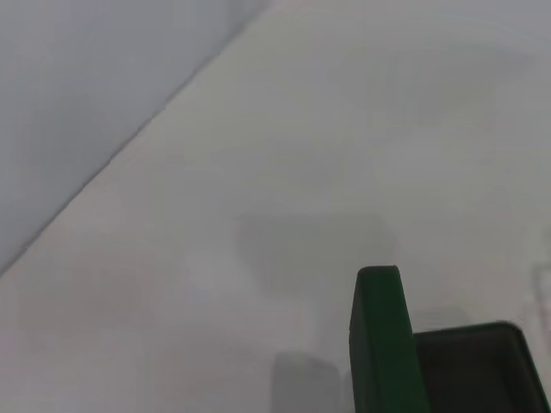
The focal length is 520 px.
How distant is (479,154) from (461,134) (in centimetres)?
2.3

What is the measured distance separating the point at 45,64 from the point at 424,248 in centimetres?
26.2

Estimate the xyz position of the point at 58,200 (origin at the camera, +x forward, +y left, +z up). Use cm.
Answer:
(37.3, 14.9, 0.6)

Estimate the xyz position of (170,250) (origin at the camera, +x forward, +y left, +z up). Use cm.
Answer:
(35.6, 6.8, -2.9)

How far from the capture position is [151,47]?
1.268 ft

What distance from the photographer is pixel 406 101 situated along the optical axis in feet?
1.417

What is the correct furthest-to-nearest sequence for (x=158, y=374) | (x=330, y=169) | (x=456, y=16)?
(x=456, y=16)
(x=330, y=169)
(x=158, y=374)

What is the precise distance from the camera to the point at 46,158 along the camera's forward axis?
1.139 feet

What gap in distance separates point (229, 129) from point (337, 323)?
18.5 cm

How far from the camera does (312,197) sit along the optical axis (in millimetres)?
377

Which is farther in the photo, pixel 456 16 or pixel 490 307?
pixel 456 16

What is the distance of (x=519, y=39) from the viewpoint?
0.474 m

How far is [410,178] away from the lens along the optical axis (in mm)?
382

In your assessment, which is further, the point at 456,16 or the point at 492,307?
the point at 456,16

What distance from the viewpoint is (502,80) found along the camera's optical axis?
44.2cm

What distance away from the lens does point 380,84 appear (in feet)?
1.460

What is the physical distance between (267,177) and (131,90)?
11.9 cm

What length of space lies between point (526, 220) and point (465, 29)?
0.710ft

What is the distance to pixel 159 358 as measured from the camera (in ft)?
1.023

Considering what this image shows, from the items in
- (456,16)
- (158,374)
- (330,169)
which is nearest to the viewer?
(158,374)

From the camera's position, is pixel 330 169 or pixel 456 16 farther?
pixel 456 16

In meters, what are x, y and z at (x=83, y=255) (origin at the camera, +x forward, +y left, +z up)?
(0.357, 0.126, -0.032)
